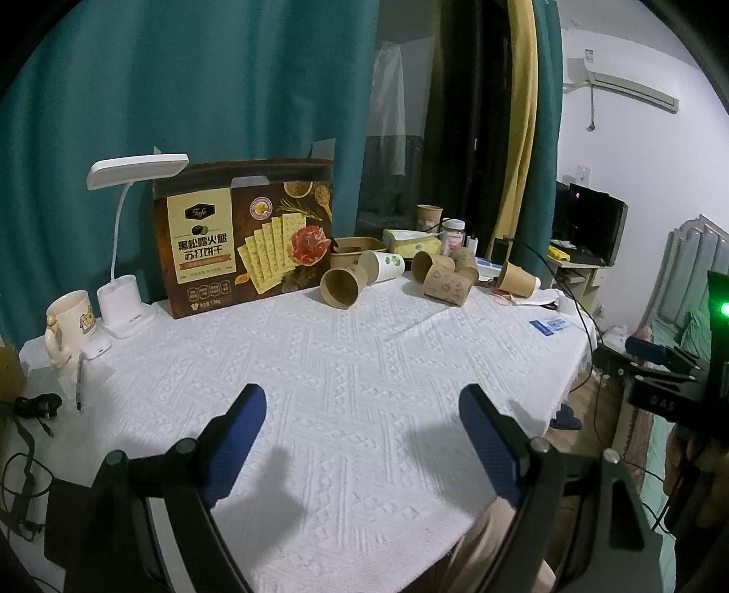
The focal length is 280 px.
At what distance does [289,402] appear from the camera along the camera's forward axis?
0.30 m

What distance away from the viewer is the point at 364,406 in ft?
1.00

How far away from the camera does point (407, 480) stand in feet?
0.73

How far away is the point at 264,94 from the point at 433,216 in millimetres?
538

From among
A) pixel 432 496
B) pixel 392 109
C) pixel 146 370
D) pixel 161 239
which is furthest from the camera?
pixel 392 109

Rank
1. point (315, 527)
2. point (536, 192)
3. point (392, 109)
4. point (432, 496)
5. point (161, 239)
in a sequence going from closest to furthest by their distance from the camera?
point (315, 527)
point (432, 496)
point (161, 239)
point (536, 192)
point (392, 109)

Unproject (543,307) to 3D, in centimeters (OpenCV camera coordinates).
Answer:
(42.5, -0.9, 55.2)

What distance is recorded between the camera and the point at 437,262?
1.767ft

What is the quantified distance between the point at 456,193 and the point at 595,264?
3.065ft

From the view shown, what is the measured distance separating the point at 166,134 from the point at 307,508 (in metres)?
0.60

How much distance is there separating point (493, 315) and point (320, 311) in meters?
0.33

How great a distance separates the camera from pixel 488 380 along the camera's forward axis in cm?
34.8

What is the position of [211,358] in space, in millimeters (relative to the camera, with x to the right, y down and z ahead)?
(-208, 66, 347)

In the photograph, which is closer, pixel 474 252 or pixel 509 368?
pixel 509 368

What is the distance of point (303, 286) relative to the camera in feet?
1.81

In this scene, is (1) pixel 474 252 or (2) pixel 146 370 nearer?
(2) pixel 146 370

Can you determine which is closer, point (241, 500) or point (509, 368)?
point (241, 500)

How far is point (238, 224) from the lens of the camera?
42.2 cm

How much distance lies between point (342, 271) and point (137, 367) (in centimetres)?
39.0

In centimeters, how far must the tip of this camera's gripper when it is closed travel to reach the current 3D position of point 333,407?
18.8

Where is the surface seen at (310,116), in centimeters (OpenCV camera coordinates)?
(-10.8, -41.7, 48.8)

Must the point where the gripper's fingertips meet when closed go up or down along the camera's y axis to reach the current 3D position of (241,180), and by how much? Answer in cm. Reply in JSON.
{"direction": "up", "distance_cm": 24.6}

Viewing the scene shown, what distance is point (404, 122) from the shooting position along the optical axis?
4.064ft

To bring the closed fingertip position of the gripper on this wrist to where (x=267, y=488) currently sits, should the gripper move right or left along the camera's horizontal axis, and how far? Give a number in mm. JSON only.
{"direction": "left", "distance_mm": 82}

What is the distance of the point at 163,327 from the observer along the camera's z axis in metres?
0.39

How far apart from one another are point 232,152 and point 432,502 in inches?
24.95

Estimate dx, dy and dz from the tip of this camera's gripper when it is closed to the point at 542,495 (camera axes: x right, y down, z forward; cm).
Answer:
(4.6, 1.1, -8.3)
